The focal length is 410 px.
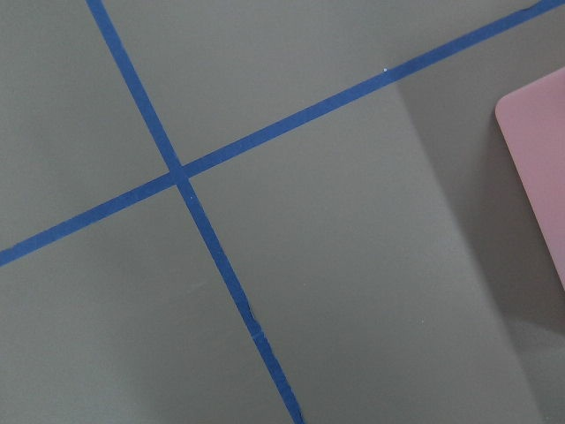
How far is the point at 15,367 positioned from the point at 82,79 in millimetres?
223

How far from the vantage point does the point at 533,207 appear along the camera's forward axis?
330 millimetres

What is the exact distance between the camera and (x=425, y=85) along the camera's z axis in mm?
323

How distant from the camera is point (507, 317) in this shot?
342mm

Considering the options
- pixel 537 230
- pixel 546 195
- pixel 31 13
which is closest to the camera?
pixel 31 13

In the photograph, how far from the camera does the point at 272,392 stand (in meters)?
0.33

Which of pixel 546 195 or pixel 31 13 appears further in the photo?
pixel 546 195

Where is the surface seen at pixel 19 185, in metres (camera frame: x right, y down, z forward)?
(-0.194, -0.021, 0.302)

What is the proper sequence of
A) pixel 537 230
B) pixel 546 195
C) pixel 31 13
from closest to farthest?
pixel 31 13
pixel 546 195
pixel 537 230

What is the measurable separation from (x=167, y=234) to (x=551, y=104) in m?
0.29

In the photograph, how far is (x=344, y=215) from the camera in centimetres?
32.4

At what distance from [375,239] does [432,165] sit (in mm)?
74

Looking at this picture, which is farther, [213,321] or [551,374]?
[551,374]

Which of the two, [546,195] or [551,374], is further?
[551,374]

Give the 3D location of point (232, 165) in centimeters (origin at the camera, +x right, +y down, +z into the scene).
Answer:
(-3.8, -3.7, 31.4)

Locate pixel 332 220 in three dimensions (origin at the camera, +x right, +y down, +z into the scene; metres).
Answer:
(0.039, 0.005, 0.324)

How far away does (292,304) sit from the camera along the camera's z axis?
0.33m

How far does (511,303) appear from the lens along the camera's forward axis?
1.119 ft

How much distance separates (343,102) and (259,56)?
0.240 ft

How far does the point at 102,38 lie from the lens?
11.80 inches

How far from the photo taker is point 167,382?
0.32 m

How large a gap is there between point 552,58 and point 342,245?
0.748ft

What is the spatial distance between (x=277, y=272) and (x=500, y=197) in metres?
0.19
